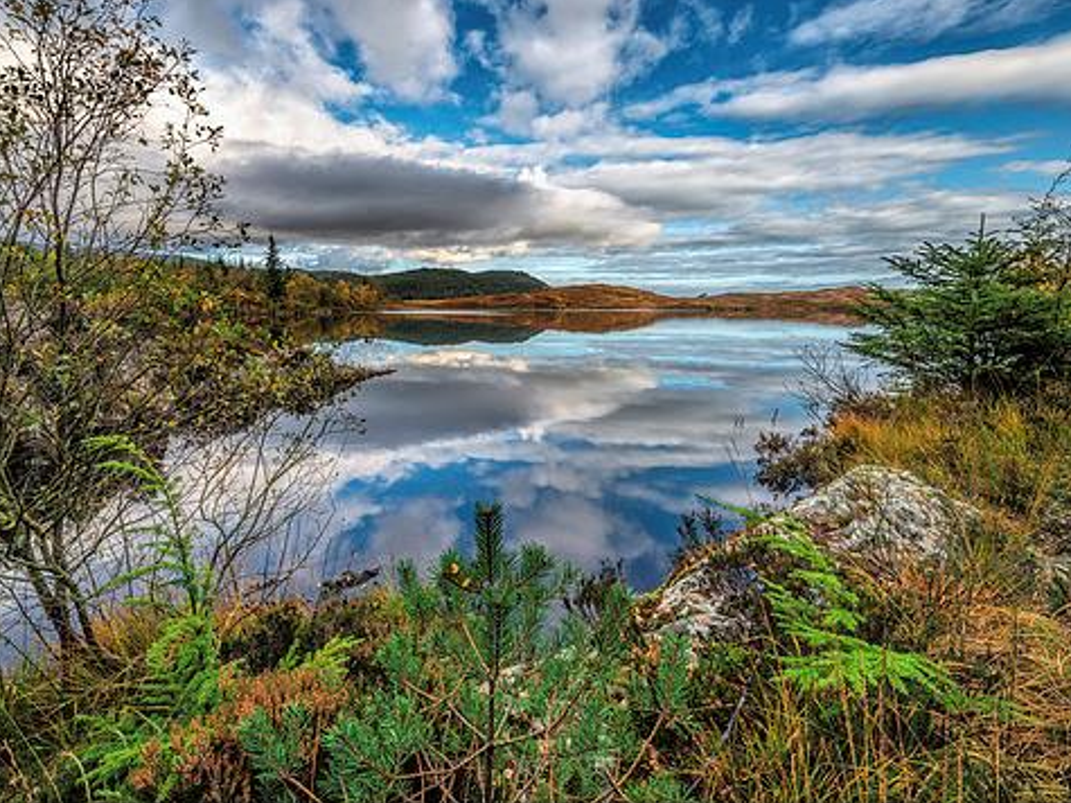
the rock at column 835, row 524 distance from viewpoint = 1.96 meters
